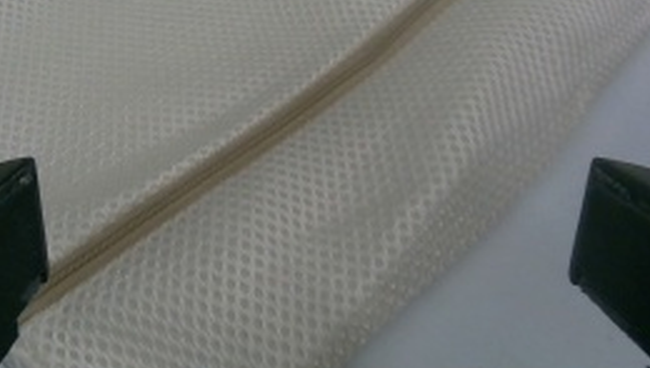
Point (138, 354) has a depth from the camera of 14.4 cm.
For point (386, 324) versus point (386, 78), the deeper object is point (386, 78).
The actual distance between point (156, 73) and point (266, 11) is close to 5.2 cm.
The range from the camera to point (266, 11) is 21.2 cm.
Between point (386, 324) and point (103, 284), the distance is 8.3 cm.
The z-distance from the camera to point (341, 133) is 18.4 cm.
